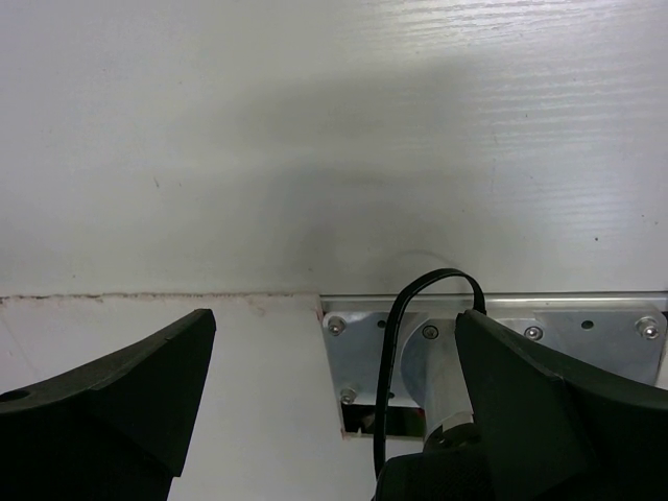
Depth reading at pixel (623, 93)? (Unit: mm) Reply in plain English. Somewhere near 190 mm.
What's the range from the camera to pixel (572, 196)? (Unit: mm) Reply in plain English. Its depth is about 214 mm.
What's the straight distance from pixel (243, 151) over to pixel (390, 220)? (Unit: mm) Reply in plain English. Somewhere around 96 mm.
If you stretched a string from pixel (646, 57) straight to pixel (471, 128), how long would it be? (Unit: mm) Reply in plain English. Looks like 79 mm.
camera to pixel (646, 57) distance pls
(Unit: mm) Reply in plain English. Approximately 183 mm.
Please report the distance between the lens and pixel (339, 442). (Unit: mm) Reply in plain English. Close to 328 mm.
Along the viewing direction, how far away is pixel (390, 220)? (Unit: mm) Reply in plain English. 241 mm.
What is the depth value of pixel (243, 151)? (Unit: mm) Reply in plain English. Approximately 242 mm.
